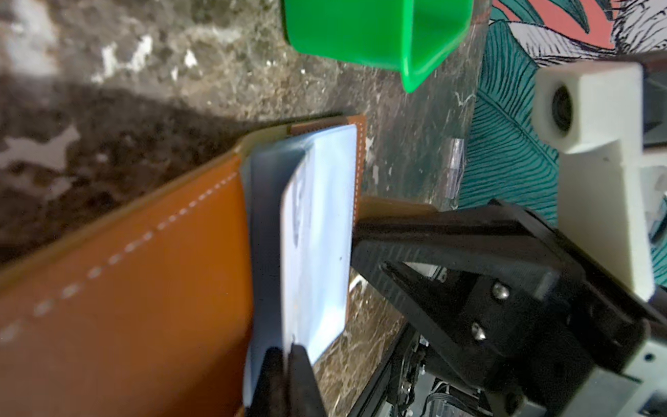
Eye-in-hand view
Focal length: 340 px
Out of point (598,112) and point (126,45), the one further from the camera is point (598,112).
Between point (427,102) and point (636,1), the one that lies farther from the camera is point (636,1).
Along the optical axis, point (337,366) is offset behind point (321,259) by 7.6cm.
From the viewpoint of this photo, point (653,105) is 13.6cm away.
